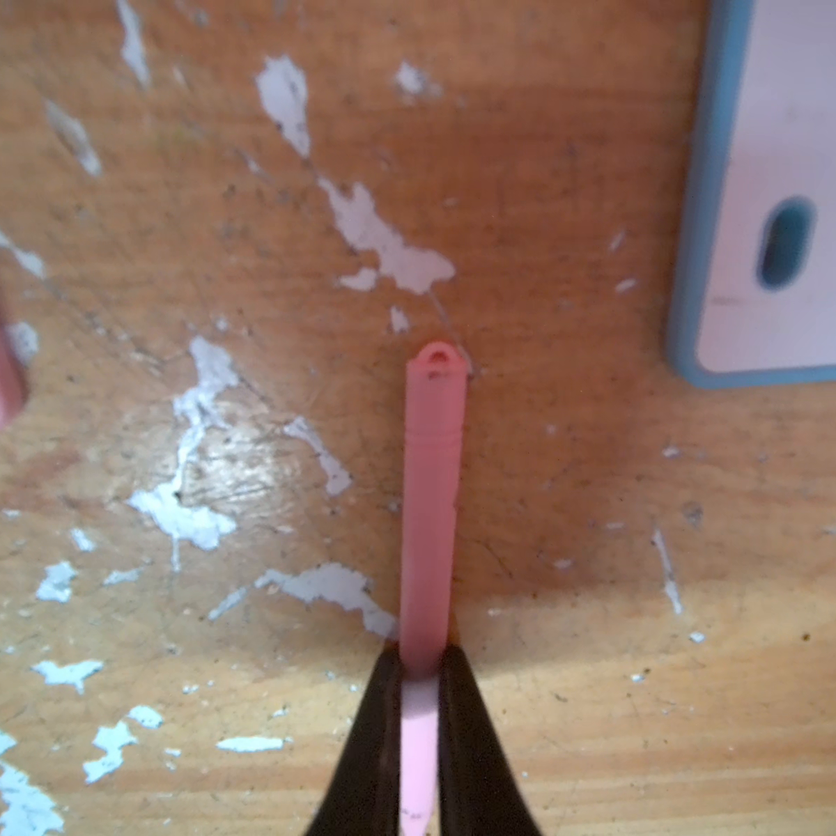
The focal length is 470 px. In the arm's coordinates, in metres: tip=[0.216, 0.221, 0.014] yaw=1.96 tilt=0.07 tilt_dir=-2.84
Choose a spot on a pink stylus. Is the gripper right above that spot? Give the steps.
Pink stylus: pixel (434, 390)
Going straight down, the gripper lands at: (427, 673)
Gap right in the image ≈ 0.001 m
Gap up in the image ≈ 0.059 m
Image right, in the arm's axes = (cos(yaw), sin(yaw)) = (cos(1.96), sin(1.96)) = (-0.379, 0.925)
Image up, in the arm's axes = (-sin(yaw), cos(yaw)) = (-0.925, -0.379)
Move = gap right * image right + gap up * image up = 0.001 * (-0.379, 0.925) + 0.059 * (-0.925, -0.379) = (-0.055, -0.021) m
Target = tip + move = (0.216, 0.221) + (-0.055, -0.021) = (0.161, 0.200) m
Distance to move = sqrt((-0.055)^2 + (-0.021)^2) = 0.059 m
Lined up (within 0.02 m)? 0.059 >= 0.02, so no
